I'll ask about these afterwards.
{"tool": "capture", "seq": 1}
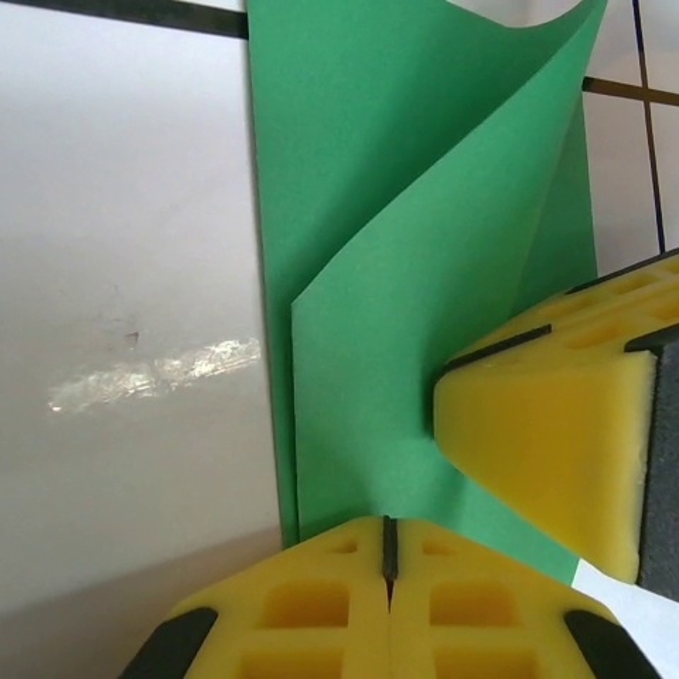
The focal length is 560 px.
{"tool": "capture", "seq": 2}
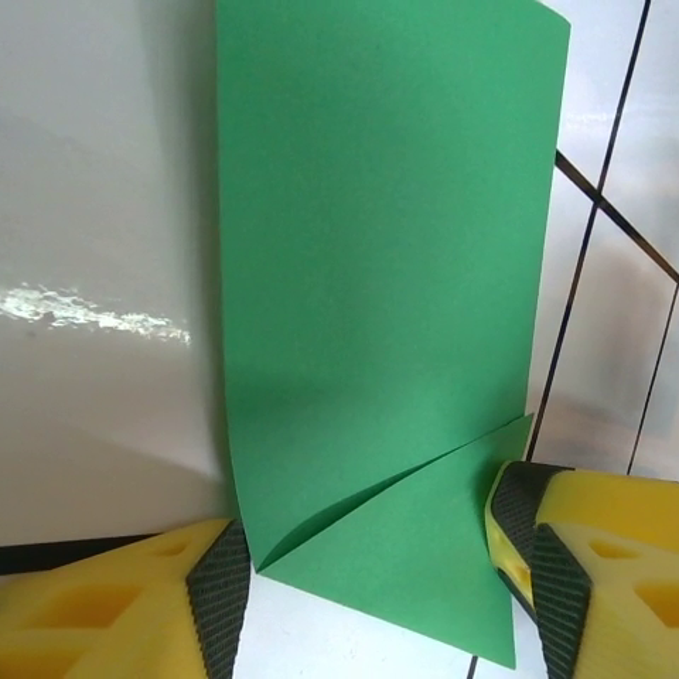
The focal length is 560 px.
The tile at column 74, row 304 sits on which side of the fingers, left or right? left
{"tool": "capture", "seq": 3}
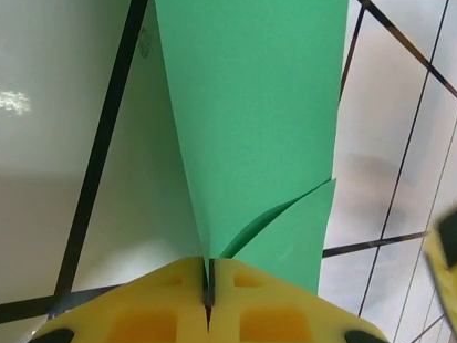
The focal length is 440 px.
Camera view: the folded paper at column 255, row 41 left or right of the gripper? right
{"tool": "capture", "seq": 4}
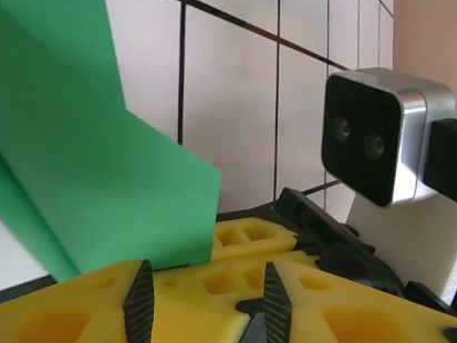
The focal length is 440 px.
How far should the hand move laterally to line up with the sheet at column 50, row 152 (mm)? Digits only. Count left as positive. 42
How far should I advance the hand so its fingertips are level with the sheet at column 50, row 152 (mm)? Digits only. 31
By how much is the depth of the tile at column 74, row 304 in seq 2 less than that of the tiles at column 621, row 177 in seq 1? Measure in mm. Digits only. 83
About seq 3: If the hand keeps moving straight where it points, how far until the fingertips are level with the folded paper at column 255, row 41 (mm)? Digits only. 37
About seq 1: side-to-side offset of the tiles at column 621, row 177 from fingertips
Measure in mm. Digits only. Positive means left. -64
